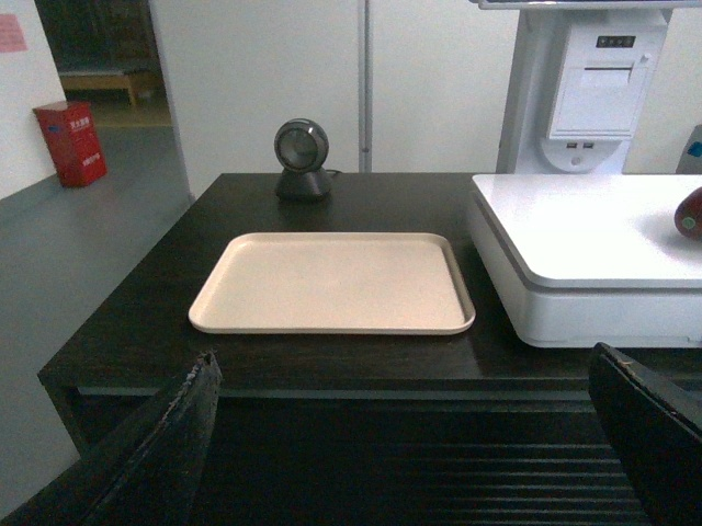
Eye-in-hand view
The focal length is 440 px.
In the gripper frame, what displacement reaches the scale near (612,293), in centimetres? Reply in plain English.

Move the gripper 20.9 centimetres right, 13.7 centimetres down and 24.0 centimetres forward.

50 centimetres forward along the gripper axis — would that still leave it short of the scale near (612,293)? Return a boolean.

false

